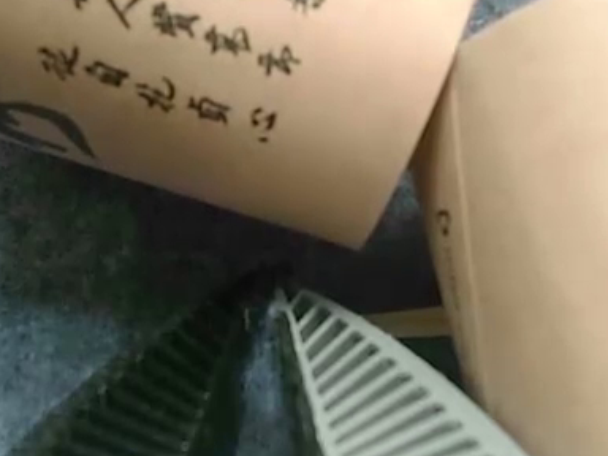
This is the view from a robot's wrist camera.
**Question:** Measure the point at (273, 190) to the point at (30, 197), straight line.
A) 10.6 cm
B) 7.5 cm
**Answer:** B) 7.5 cm

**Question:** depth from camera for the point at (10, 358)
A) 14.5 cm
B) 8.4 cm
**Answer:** A) 14.5 cm

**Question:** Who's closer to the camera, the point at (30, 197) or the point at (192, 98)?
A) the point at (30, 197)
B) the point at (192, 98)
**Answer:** B) the point at (192, 98)

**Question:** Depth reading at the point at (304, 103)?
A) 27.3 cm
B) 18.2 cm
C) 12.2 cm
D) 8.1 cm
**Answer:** D) 8.1 cm

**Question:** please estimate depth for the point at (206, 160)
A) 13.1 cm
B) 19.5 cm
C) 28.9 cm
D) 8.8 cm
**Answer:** D) 8.8 cm

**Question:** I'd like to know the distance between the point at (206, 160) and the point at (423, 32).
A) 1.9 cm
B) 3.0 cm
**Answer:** B) 3.0 cm

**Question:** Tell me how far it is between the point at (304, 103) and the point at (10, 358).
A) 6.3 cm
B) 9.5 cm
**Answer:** B) 9.5 cm

